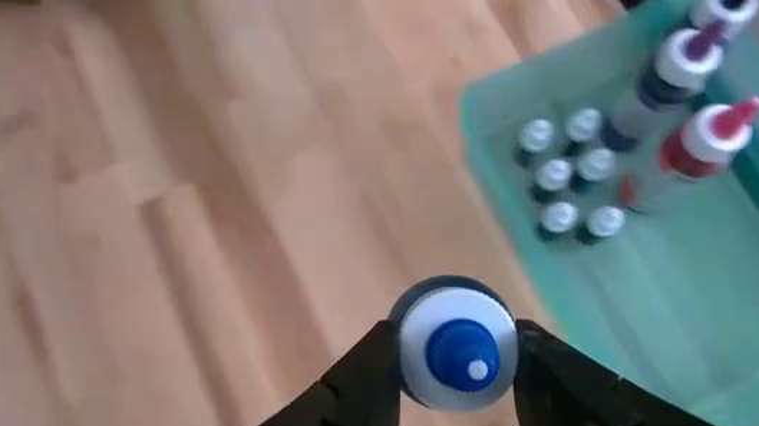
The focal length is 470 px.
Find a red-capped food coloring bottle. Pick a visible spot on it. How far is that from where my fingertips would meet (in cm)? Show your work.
Where the fingertips would meet: pixel (460, 340), depth ≈ 10.9 cm
Red-capped food coloring bottle: pixel (696, 152), depth ≈ 24.9 cm
Ahead = object depth − fingertip depth = 24.9 − 10.9 = 14.0 cm
Right of the fingertips ≈ 14.1 cm
Down from the fingertips ≈ -7.7 cm
Straight-line distance = √(ahead² + right² + down²) = √(14.0² + 14.1² + (-7.7)²) = 21.3 cm
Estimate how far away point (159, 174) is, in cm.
34.7
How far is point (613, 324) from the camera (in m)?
0.321
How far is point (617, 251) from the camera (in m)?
0.331
